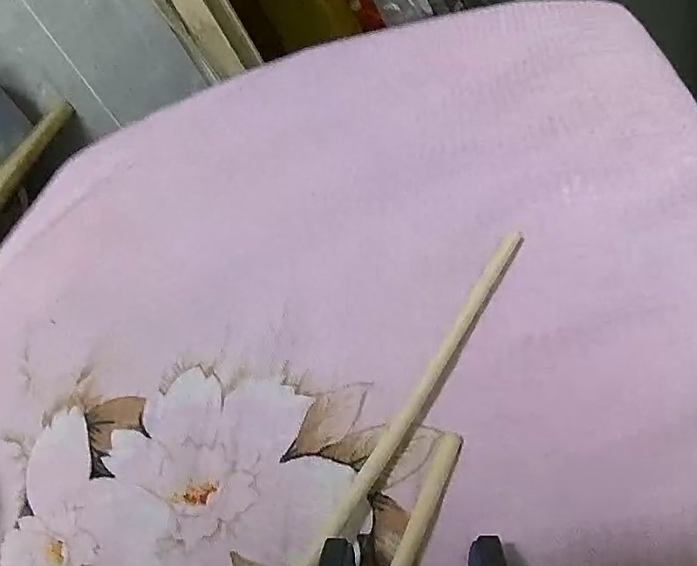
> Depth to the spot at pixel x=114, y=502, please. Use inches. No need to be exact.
6 in
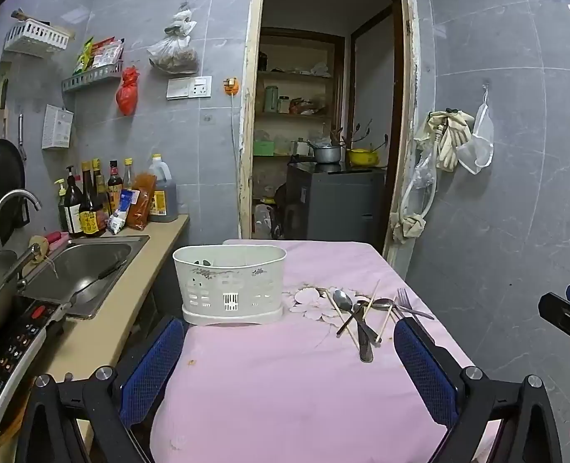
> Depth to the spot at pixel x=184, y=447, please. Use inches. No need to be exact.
8 in
